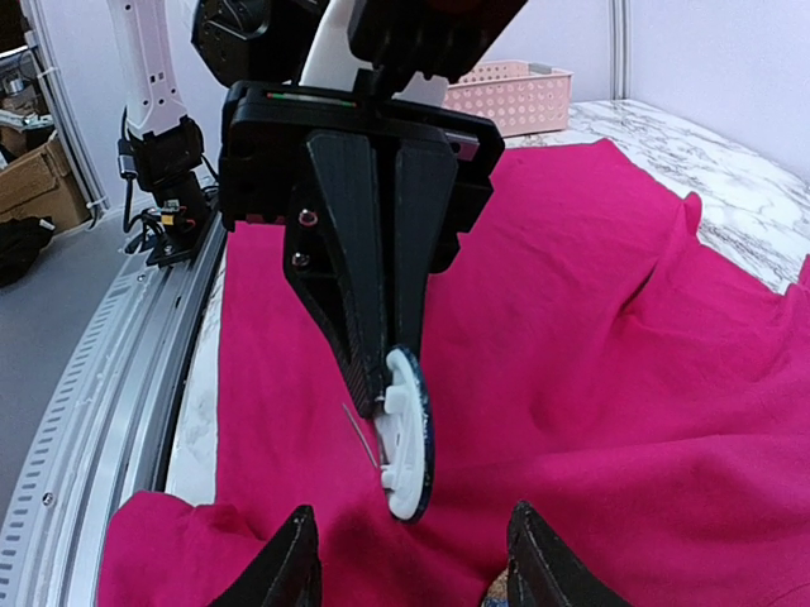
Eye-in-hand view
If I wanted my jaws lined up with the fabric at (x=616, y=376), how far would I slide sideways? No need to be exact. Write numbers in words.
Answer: Right by eleven centimetres
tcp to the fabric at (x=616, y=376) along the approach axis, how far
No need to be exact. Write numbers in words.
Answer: Eleven centimetres
